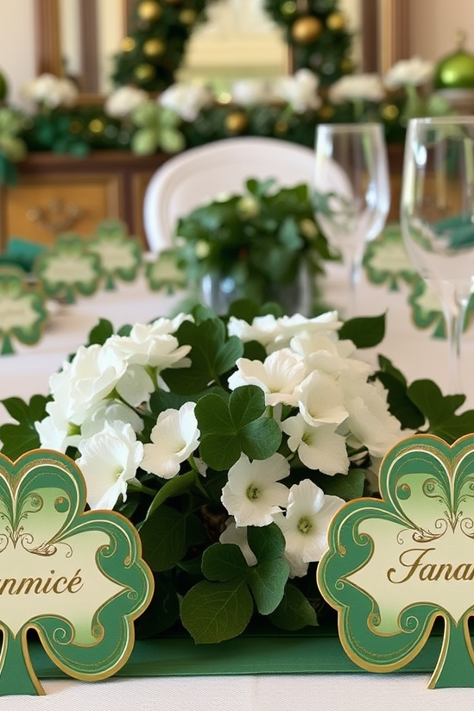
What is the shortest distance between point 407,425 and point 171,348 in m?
0.16

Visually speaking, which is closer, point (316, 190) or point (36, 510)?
point (36, 510)

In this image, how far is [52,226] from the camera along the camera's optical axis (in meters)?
3.94

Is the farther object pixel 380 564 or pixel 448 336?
pixel 448 336

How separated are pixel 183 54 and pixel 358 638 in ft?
12.4

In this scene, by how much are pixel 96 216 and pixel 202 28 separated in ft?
2.70

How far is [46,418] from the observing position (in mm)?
627

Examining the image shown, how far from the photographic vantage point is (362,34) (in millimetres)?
4139

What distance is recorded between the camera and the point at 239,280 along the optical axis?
1360 millimetres

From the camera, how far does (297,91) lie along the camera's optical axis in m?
3.67

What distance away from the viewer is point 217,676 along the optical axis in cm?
50

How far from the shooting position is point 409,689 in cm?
49

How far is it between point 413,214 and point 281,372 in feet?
0.99

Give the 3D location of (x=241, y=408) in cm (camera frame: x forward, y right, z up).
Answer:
(51, 0, -2)

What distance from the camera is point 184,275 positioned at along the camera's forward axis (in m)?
1.68

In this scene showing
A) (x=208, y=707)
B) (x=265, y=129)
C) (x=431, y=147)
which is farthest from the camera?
(x=265, y=129)

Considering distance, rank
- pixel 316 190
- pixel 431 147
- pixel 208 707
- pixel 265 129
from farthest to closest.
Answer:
pixel 265 129, pixel 316 190, pixel 431 147, pixel 208 707

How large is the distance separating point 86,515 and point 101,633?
5cm

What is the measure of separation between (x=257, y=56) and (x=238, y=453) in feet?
12.4

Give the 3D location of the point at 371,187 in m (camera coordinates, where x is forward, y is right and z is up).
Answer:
(1.24, 0.15, 0.19)

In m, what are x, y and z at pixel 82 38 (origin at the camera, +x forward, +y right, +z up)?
(4.14, -0.58, 1.18)

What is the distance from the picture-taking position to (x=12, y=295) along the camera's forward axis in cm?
136

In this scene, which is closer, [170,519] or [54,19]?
[170,519]
